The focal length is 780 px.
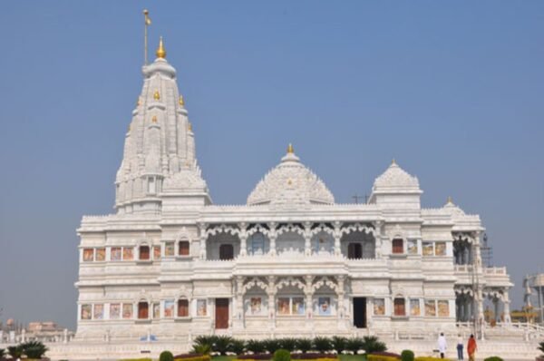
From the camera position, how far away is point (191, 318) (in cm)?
5522

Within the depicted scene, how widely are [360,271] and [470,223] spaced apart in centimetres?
1092

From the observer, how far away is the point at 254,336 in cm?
4947

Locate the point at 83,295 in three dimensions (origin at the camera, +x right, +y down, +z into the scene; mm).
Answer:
(-14375, 8763, 59438)

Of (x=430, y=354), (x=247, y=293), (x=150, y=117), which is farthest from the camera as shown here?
(x=150, y=117)

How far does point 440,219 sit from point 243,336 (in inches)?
723

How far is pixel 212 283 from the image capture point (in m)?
55.3

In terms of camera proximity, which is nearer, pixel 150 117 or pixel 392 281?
pixel 392 281

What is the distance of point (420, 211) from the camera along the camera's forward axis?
189ft

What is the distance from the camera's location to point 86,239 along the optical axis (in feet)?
199

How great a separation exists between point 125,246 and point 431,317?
23.6 metres

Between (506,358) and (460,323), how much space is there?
17.1m

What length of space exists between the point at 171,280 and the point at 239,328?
6.75 meters

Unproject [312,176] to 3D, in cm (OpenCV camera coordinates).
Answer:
(319, -32, 6150)

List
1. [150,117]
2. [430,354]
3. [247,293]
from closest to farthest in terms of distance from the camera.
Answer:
[430,354]
[247,293]
[150,117]

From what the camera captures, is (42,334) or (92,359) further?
(42,334)

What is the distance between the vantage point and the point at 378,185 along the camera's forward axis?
58344mm

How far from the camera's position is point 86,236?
60531mm

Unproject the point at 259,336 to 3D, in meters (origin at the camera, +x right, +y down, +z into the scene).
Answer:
(-0.78, 9.90, 49.53)

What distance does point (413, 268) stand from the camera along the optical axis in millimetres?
56656

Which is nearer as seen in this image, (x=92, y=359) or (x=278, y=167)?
(x=92, y=359)

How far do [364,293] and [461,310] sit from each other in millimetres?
12883

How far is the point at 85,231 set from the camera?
60.4 m
